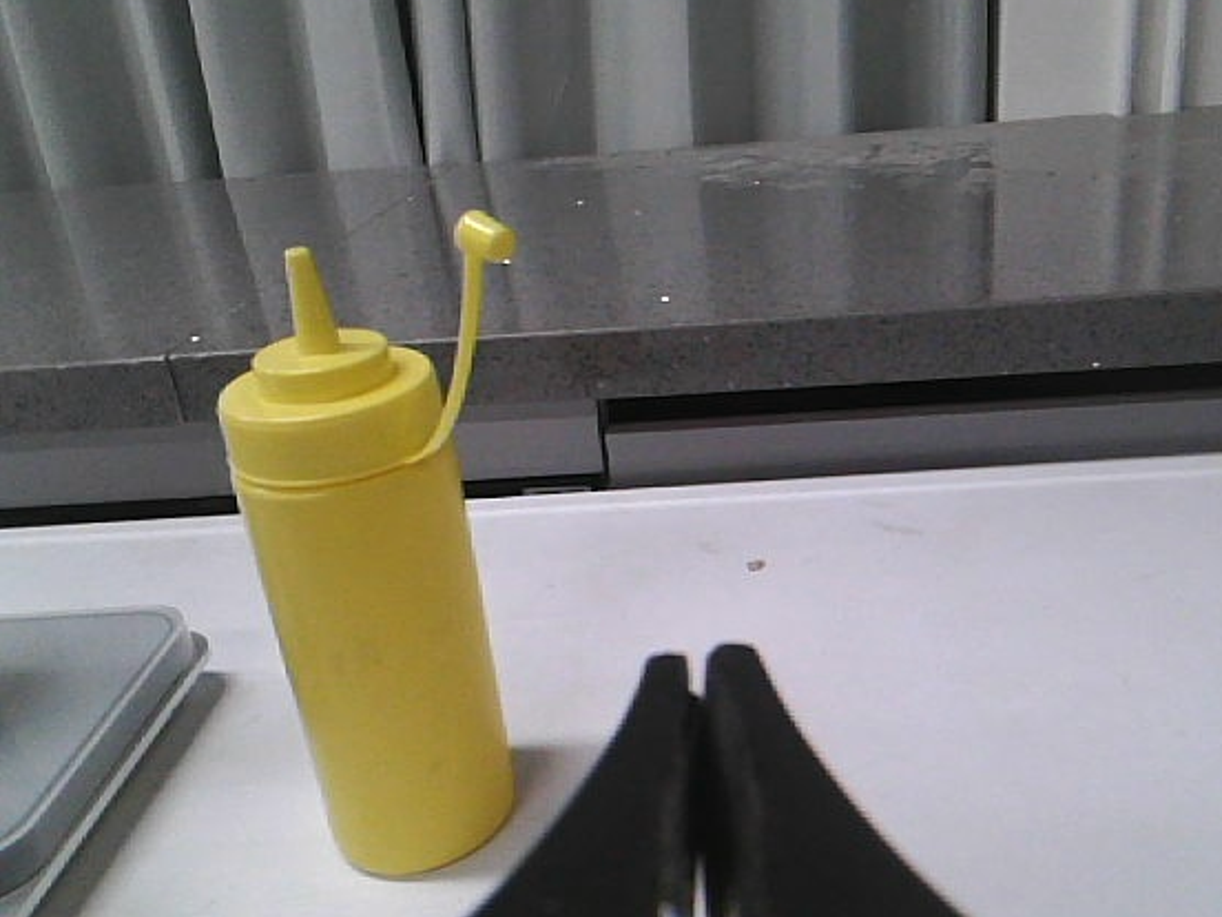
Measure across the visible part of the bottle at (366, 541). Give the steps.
Real size ≈ 17.6 cm
Opposite edges: (365, 869), (367, 331)
Size in the image = √((367 - 365)² + (869 - 331)²) = 538 px
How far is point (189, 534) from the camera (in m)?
0.61
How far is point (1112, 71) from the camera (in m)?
1.08
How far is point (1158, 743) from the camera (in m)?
0.39
